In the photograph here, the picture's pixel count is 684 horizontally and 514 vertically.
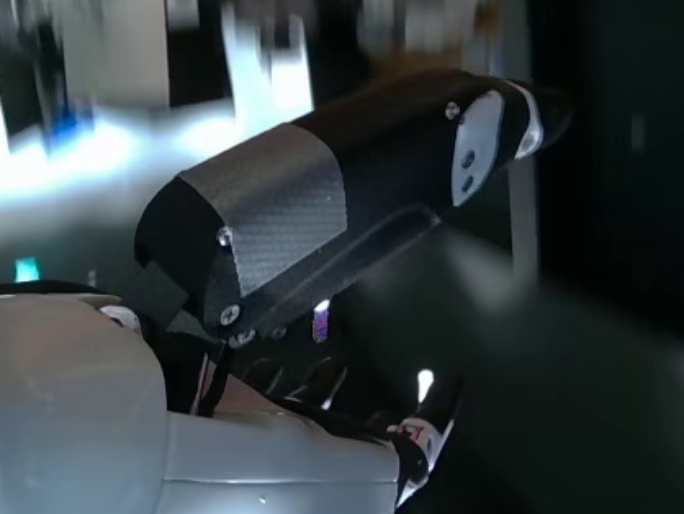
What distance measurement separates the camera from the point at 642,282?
9.519 feet

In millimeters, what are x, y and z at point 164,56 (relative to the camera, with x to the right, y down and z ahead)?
(-465, -525, 1639)

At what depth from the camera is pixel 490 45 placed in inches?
161.07

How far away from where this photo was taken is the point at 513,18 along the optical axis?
2.910 m

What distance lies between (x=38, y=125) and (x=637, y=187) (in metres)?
2.366

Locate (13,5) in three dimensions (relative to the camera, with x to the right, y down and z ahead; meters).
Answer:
(-0.811, -0.620, 1.516)

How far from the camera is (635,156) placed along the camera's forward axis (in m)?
2.740

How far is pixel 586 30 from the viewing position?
2.760m

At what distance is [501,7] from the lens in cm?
293.1

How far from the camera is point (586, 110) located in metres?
2.916

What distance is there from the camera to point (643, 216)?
279.8cm

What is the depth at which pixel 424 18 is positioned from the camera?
389.6 centimetres

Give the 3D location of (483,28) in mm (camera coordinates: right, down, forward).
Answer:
(918, -1483, 4107)
